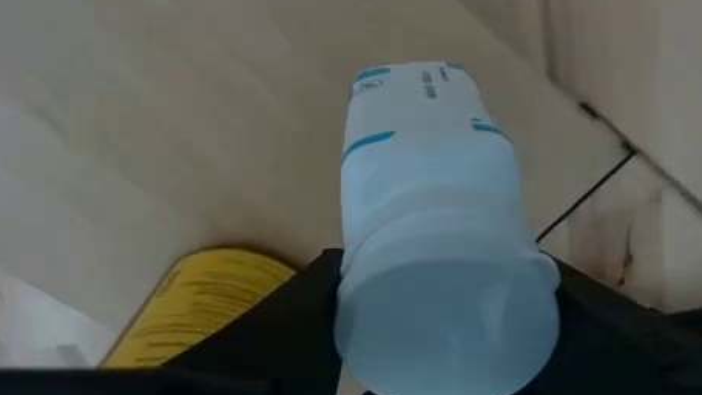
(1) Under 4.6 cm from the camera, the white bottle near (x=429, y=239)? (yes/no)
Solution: no
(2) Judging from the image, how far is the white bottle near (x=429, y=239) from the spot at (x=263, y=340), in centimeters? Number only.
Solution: 2.9
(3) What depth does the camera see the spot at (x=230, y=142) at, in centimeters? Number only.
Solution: 18.4
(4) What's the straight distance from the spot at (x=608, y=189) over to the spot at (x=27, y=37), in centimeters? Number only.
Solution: 24.1
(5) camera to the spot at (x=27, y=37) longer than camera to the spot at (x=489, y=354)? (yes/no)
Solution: yes
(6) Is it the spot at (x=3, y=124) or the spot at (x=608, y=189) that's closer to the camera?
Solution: spot at (x=3, y=124)
